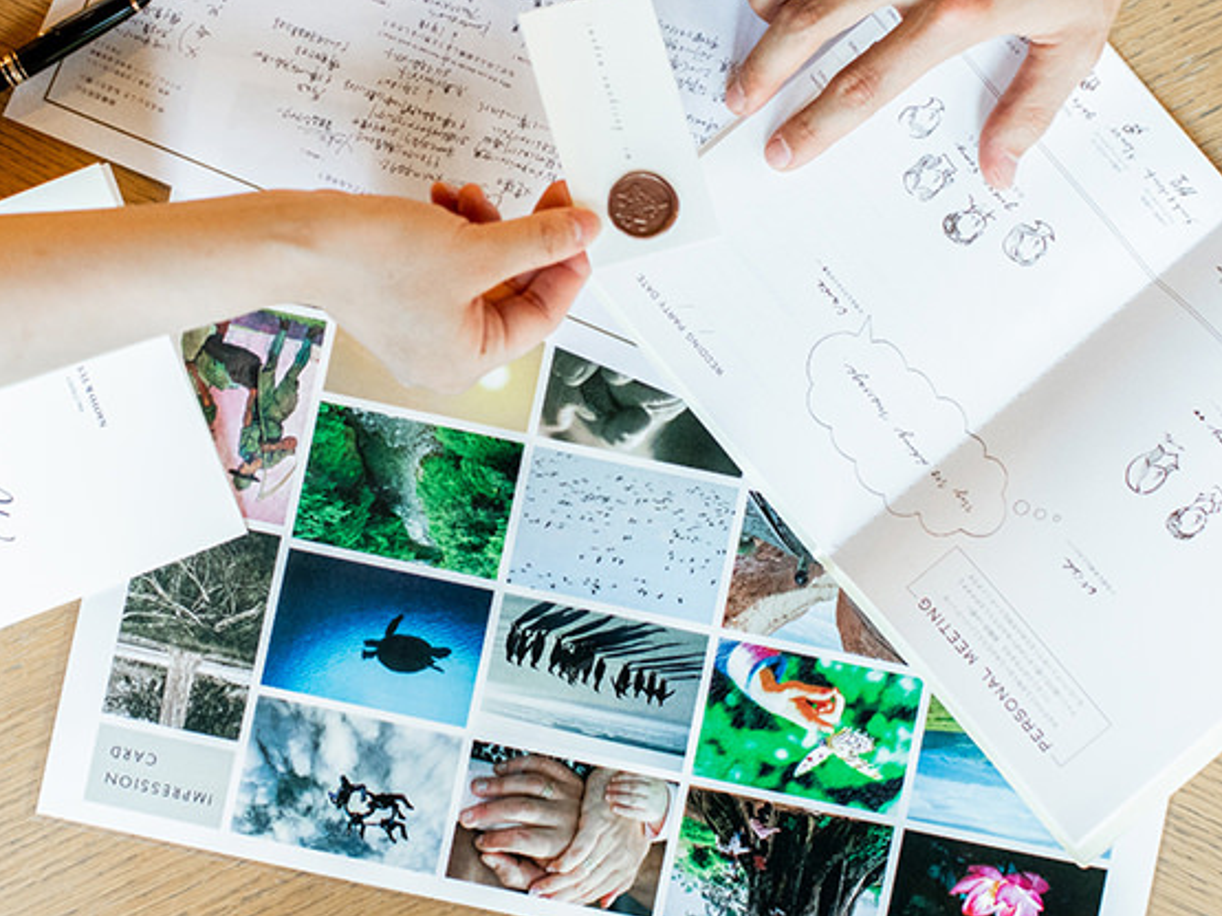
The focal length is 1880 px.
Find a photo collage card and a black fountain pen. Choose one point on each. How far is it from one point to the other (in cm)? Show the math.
Photo collage card: pixel (553, 681), depth ≈ 74.7 cm
Black fountain pen: pixel (12, 69), depth ≈ 71.5 cm
Difference in the image plane ≈ 31.7 cm
Depth difference = 74.7 − 71.5 = 3.2 cm
Total distance = √(difference in the image plane² + depth difference²) = √(31.7² + 3.2²) = 31.9 cm
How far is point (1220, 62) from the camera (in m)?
0.72
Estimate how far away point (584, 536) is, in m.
0.75
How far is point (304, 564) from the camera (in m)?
0.74
